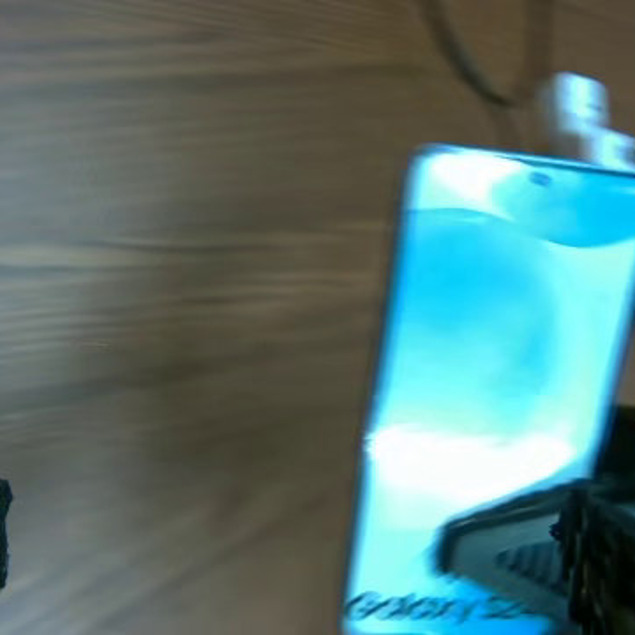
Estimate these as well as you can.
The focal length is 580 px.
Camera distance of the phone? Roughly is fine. 0.15 m
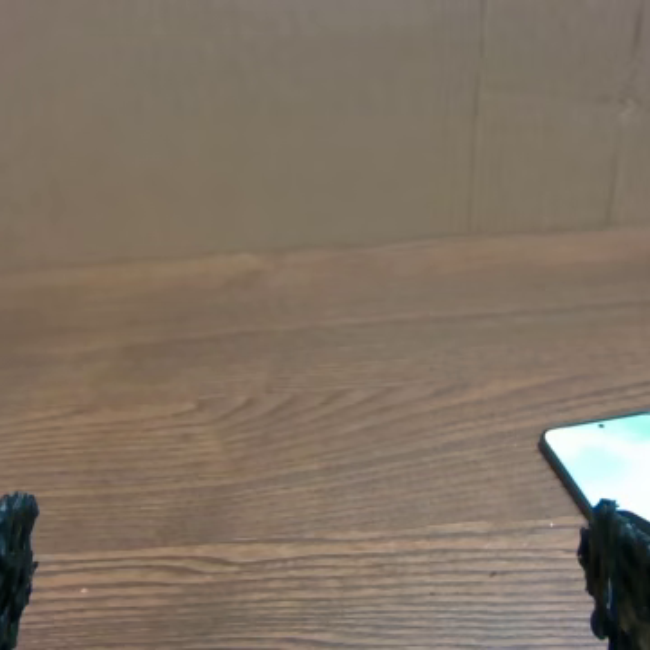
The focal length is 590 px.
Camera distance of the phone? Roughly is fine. 0.32 m
